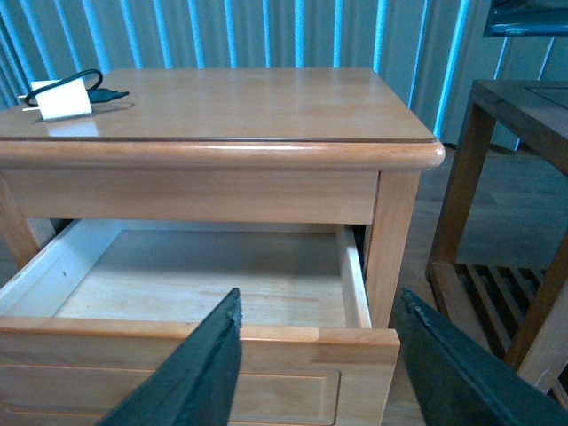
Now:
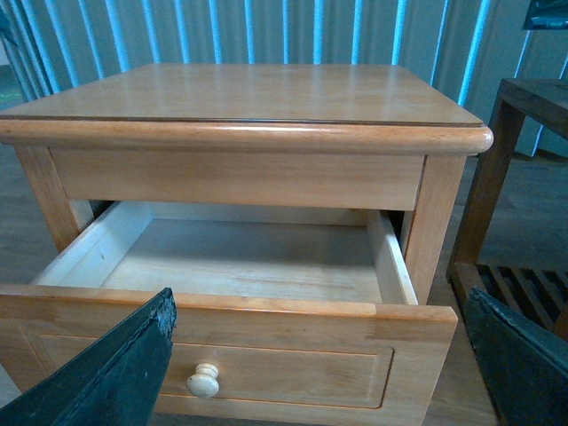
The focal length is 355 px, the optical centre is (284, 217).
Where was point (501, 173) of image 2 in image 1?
[476, 174]
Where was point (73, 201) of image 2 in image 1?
[30, 220]
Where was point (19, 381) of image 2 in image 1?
out of view
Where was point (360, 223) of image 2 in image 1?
[330, 230]
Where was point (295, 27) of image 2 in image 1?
[277, 24]
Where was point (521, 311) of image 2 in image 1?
[496, 311]
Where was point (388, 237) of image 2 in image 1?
[349, 249]
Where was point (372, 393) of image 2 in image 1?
[324, 412]
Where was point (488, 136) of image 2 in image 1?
[439, 151]
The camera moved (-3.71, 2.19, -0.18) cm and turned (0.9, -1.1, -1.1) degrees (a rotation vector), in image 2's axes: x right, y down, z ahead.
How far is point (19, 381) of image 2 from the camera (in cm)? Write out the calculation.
Same point in image 1: out of view, so can't triangulate
Depth by eye ≈ 32.3 cm
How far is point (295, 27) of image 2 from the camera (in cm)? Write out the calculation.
Same point in image 1: (277, 24)
Lens distortion: small
With the camera's turn undone = (277, 24) rotated by (-0.9, 1.1, 1.1) degrees = (287, 31)
Shift in x = 287 − 295 = -8 px, too small to triangulate
Depth by eye ≈ 151.7 cm
